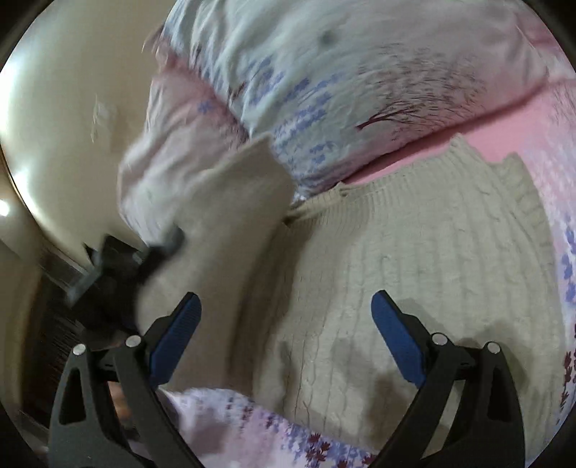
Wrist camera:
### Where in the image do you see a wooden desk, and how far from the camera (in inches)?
Not visible.

